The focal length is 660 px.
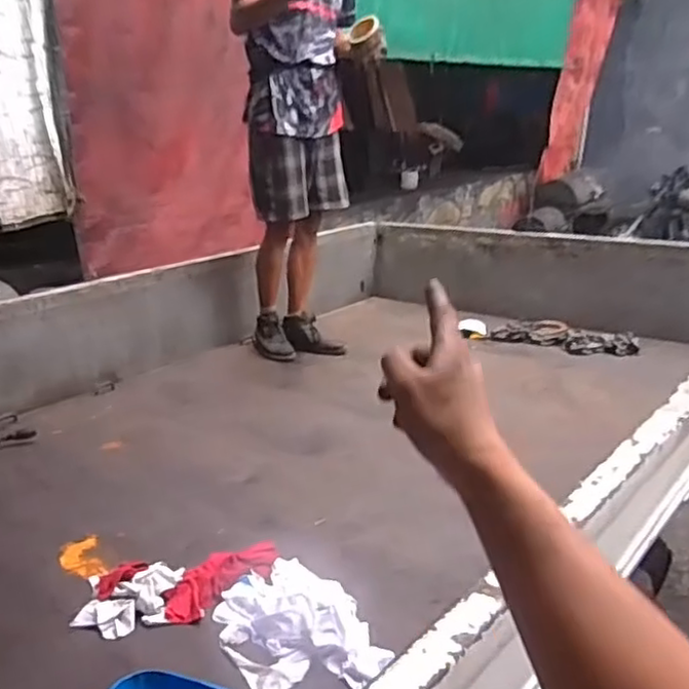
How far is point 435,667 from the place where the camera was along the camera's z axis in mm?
609

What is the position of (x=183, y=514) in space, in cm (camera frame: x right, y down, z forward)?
(-38.7, 40.5, 151.9)

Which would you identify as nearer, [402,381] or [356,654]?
[402,381]

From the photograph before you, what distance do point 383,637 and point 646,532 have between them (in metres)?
0.599

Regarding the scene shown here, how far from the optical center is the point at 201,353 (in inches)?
105.02

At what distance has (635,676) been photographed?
0.348 meters

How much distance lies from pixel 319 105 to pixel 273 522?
1.554m

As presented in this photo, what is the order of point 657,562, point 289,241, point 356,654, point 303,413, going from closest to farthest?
1. point 356,654
2. point 657,562
3. point 303,413
4. point 289,241

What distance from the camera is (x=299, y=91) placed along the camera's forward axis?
244.7 centimetres

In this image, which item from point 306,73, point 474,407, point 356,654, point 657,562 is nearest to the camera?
point 474,407

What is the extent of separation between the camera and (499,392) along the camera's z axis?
249.8 centimetres

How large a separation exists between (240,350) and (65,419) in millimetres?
851

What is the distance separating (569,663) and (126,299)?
2.294 m

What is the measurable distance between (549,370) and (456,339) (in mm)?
2122

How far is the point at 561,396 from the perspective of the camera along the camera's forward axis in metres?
2.375

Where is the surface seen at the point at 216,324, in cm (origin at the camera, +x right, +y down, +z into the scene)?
(-53.9, -7.2, 278.1)

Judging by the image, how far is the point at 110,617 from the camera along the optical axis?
3.691 ft

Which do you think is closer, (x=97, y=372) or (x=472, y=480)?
(x=472, y=480)

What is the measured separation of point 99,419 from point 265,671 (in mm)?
1286

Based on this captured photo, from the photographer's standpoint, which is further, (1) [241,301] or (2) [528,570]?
(1) [241,301]

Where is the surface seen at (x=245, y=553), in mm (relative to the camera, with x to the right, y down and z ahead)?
(-207, 439, 1336)

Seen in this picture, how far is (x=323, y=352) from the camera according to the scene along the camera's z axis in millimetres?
2698

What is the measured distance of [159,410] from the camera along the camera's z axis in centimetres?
223.1
